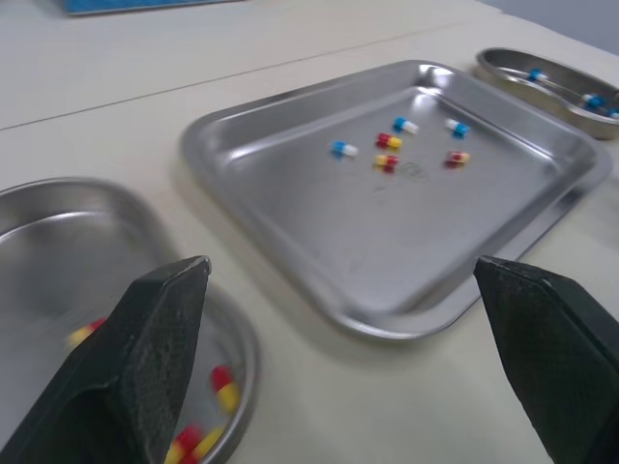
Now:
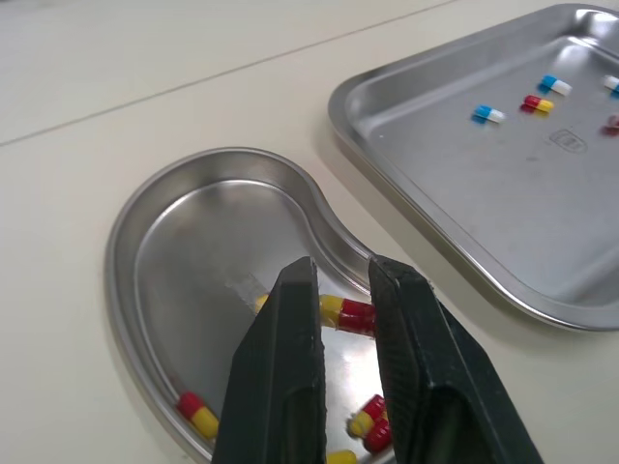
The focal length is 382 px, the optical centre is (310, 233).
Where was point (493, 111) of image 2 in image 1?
[347, 146]
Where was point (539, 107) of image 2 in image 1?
[389, 144]
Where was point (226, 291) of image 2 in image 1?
[43, 330]
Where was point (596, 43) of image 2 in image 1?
[440, 92]
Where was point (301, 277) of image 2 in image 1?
on the gripper
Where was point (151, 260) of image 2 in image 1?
out of view
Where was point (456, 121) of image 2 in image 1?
[314, 156]
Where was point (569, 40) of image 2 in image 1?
[418, 89]
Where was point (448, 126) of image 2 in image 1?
[306, 160]
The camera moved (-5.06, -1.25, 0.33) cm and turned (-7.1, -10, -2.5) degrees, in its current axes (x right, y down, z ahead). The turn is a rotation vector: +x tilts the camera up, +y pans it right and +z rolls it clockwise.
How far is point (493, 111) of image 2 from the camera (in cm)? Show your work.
In image 1: (347, 146)
Lens distortion: small
With the camera's turn undone = (347, 146) rotated by (7.1, 10, 2.5) degrees = (424, 94)
Parallax in x = 424 − 493 = -69 px
Pixels from centre = 424 − 310 = 114 px
Depth = (focal length × move right − pixels from centre × move ahead) / parallax = (382 × (-5.06) − 114 × 0.33) / (-69) = (-1932.92 − 37.62) / (-69) = -1970.54 / (-69) = 28.6 cm
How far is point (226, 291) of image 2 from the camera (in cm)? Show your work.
In image 1: (43, 330)
Lens distortion: small
With the camera's turn undone = (43, 330) rotated by (7.1, 10, 2.5) degrees = (134, 265)
Parallax in x = 134 − 226 = -92 px
Pixels from centre = 134 − 310 = -176 px
Depth = (focal length × move right − pixels from centre × move ahead) / parallax = (382 × (-5.06) − (-176) × 0.33) / (-92) = (-1932.92 − (-58.08)) / (-92) = -1874.84 / (-92) = 20.4 cm
